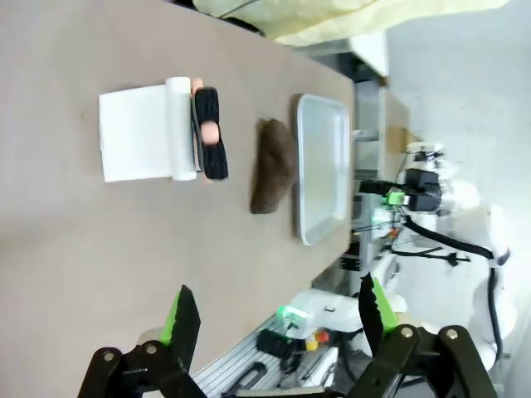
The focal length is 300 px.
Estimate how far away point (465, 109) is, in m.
3.02
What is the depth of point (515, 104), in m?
2.54
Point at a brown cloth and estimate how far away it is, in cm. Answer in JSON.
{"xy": [277, 147], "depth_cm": 54.9}
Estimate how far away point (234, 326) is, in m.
0.55
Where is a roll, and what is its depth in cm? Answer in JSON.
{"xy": [177, 86], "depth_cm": 27.6}
